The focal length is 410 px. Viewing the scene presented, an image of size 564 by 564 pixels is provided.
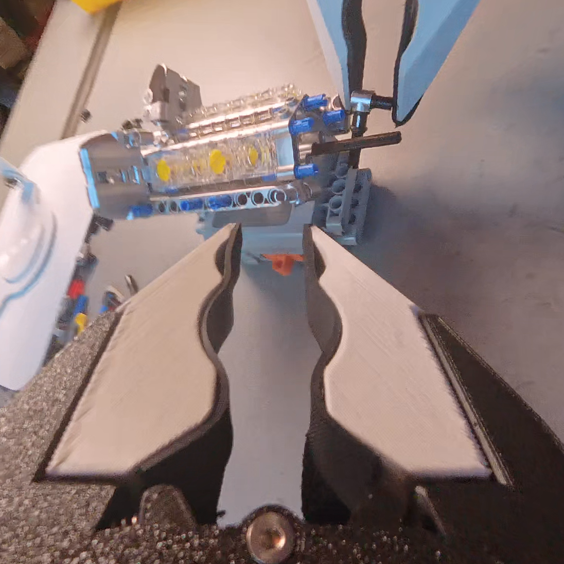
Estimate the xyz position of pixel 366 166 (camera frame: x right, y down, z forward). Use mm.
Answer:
(43, -60, 213)

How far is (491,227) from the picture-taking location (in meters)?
0.171

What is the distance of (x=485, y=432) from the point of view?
0.231 ft

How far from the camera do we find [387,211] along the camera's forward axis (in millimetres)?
199

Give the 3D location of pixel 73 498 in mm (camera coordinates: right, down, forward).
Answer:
(-30, 31, 60)

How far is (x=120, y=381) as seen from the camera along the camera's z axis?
0.079 metres

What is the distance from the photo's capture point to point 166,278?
0.352ft

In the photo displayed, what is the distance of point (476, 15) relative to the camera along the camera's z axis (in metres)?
0.205

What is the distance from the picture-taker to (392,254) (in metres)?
0.191

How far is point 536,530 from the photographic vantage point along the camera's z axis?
0.058 metres

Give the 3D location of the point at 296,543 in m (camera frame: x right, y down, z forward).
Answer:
(0.002, 0.033, 0.052)

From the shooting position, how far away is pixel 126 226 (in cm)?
31.0
